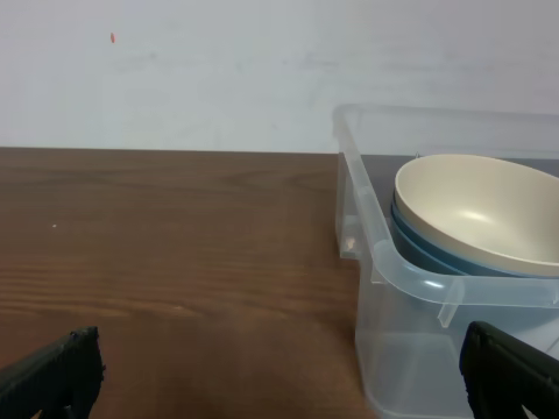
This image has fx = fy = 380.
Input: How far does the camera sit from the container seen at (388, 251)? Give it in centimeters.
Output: about 19.0 centimeters
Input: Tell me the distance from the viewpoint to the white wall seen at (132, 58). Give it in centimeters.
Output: about 53.5 centimeters
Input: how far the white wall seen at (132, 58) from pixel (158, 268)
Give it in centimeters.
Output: about 33.3 centimeters
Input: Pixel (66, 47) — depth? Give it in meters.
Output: about 0.522 meters
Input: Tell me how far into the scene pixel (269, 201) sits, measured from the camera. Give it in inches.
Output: about 19.2 inches
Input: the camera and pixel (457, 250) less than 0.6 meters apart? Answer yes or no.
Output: yes
